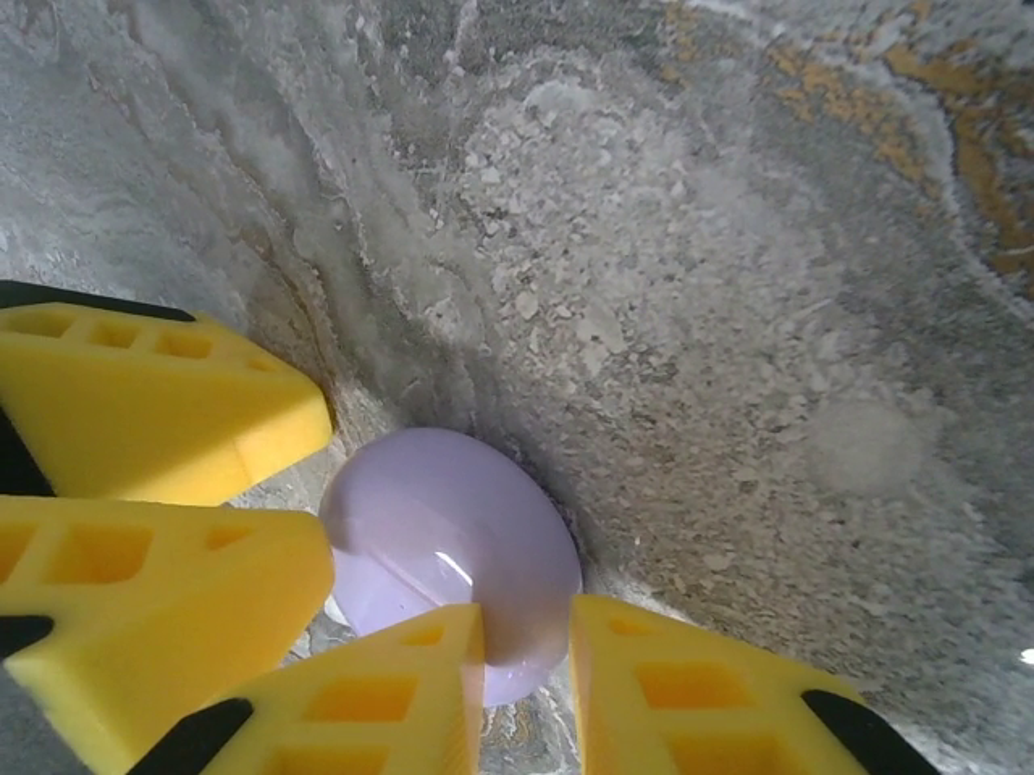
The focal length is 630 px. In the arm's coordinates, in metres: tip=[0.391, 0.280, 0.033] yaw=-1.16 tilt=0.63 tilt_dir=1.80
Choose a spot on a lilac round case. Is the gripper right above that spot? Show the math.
Lilac round case: at (437, 523)
Going straight down, the gripper lands at: (526, 626)
Offset right in the picture ≈ -0.014 m
Offset up in the picture ≈ 0.014 m
Picture right, in the arm's axes = (cos(yaw), sin(yaw)) = (cos(-1.16), sin(-1.16)) = (0.399, -0.917)
Picture up, in the arm's axes = (-sin(yaw), cos(yaw)) = (0.917, 0.399)
Move = offset right × picture right + offset up × picture up = -0.014 × (0.399, -0.917) + 0.014 × (0.917, 0.399) = (0.007, 0.018) m
Target = tip + move = (0.391, 0.280) + (0.007, 0.018) = (0.398, 0.298) m
Length of the move = √(0.007² + 0.018²) = 0.019 m
Lined up (within 0.02 m)? 0.019 < 0.02, so yes
